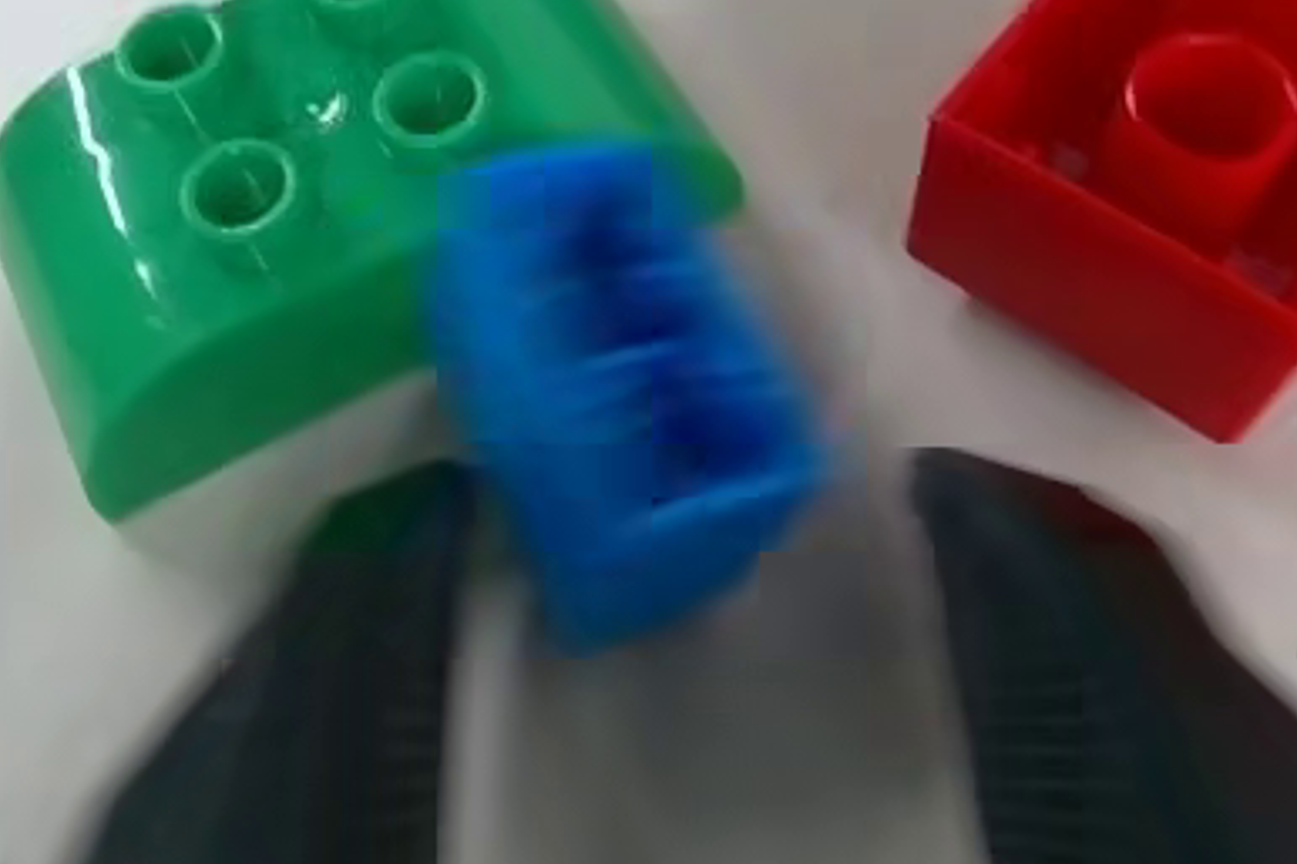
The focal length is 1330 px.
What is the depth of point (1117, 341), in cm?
10.0
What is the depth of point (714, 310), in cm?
9.1
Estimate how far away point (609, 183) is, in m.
0.10
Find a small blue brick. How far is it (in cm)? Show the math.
Position in the image: (616, 384)
Endpoints: (469, 444), (751, 309)
Size in the image = √((751 − 469)² + (444 − 309)²) = 313 px
True size ≈ 2.2 cm
Distance from the camera = focal length × true size / size in the image = 1330 × 2.2 / 313 = 9.3 cm
